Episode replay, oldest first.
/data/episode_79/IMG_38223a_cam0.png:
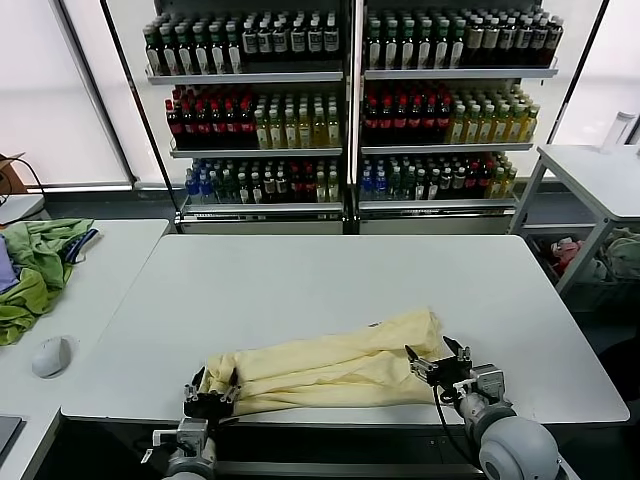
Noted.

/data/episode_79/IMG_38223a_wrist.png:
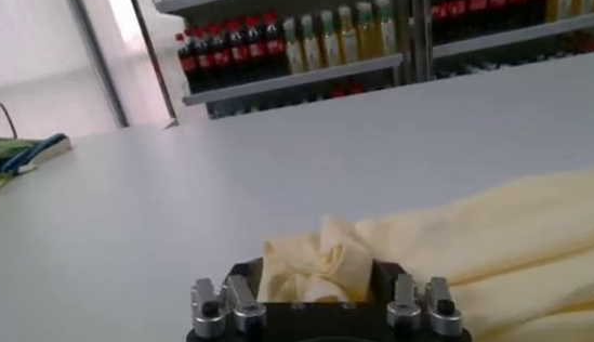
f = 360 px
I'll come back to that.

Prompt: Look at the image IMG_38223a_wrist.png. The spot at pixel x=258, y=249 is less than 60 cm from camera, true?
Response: yes

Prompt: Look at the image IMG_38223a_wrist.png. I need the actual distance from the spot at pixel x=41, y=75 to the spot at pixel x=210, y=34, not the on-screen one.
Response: 138.4 cm

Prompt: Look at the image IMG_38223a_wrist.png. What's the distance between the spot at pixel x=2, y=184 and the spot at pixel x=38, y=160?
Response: 8.6 cm

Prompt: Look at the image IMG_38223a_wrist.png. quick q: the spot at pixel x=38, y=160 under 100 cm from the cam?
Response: yes

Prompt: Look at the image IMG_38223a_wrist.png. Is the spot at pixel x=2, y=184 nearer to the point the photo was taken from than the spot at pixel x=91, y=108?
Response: yes

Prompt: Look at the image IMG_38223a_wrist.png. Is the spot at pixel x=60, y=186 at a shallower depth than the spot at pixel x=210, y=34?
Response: yes

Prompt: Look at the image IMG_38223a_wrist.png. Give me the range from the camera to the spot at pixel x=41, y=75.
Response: 206.8 cm

